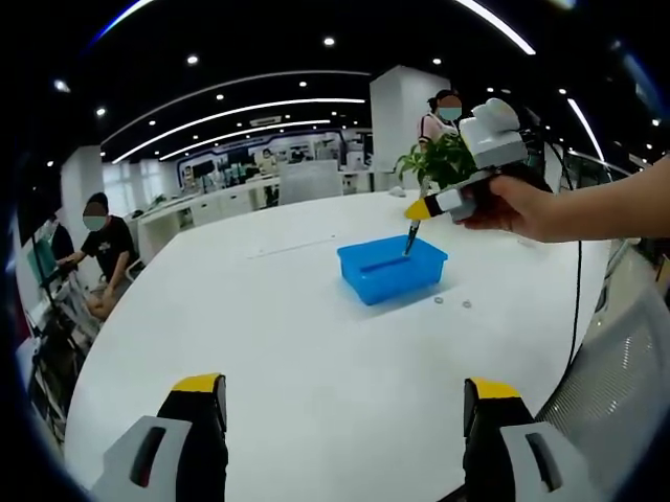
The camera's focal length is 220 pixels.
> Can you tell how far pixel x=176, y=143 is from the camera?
Estimated at 352.6 centimeters.
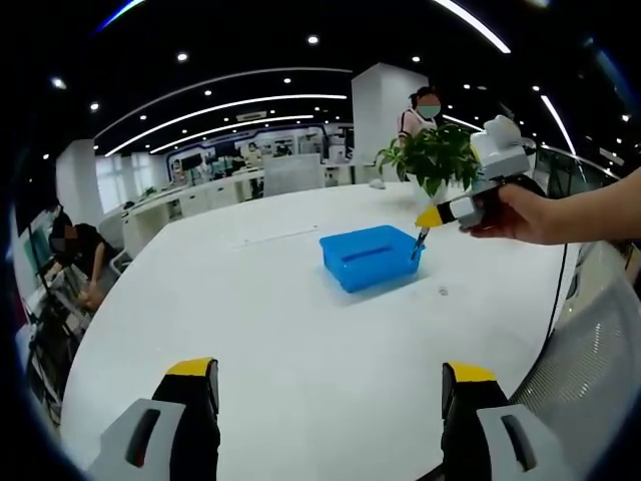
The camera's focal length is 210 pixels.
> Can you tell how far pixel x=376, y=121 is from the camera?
Estimated at 259.9 centimeters.
